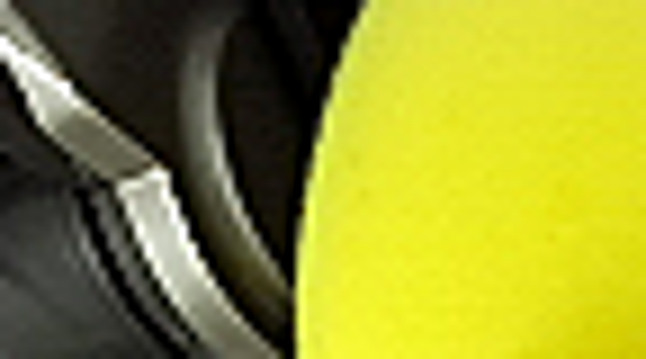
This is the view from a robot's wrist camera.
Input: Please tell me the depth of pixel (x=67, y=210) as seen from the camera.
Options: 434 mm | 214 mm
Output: 214 mm
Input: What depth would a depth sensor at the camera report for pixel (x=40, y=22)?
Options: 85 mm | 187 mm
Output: 187 mm
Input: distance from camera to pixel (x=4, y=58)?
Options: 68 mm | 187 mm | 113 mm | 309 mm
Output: 187 mm
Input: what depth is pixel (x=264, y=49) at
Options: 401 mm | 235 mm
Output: 235 mm
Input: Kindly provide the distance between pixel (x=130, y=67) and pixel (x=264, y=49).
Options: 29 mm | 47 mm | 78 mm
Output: 47 mm
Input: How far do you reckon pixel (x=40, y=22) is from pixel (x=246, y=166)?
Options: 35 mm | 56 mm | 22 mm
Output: 56 mm
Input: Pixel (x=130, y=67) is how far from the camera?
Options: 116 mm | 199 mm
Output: 199 mm
